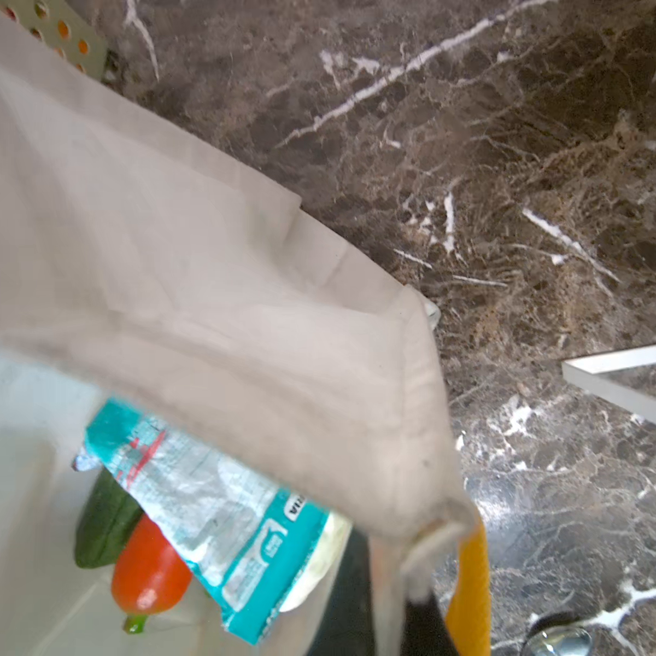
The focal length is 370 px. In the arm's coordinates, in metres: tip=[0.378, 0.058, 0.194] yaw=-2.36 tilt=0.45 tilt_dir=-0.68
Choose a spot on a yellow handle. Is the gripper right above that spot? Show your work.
Yellow handle: pixel (472, 595)
Going straight down, the gripper lands at: (391, 392)
Gap right in the image ≈ 0.021 m
Gap up in the image ≈ -0.007 m
Image right, in the arm's axes = (cos(yaw), sin(yaw)) = (cos(-2.36), sin(-2.36)) = (-0.710, -0.704)
Image up, in the arm's axes = (-sin(yaw), cos(yaw)) = (0.704, -0.710)
Move = gap right · image right + gap up · image up = 0.021 · (-0.710, -0.704) + (-0.007) · (0.704, -0.710) = (-0.020, -0.010) m
New position = tip + move = (0.378, 0.058) + (-0.020, -0.010) = (0.358, 0.048) m
Distance to move = √((-0.020)² + (-0.010)²) = 0.022 m
Lined up (within 0.02 m)? 0.022 ≥ 0.02, so no
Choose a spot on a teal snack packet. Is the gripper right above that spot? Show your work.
Teal snack packet: pixel (242, 529)
Going straight down, the gripper lands at: (391, 392)
Gap right in the image ≈ -0.059 m
Gap up in the image ≈ -0.028 m
Image right, in the arm's axes = (cos(yaw), sin(yaw)) = (cos(-2.36), sin(-2.36)) = (-0.710, -0.704)
Image up, in the arm's axes = (-sin(yaw), cos(yaw)) = (0.704, -0.710)
Move = gap right · image right + gap up · image up = -0.059 · (-0.710, -0.704) + (-0.028) · (0.704, -0.710) = (0.022, 0.061) m
New position = tip + move = (0.378, 0.058) + (0.022, 0.061) = (0.400, 0.119) m
Distance to move = √(0.022² + 0.061²) = 0.065 m
Lined up (within 0.02 m)? 0.065 ≥ 0.02, so no
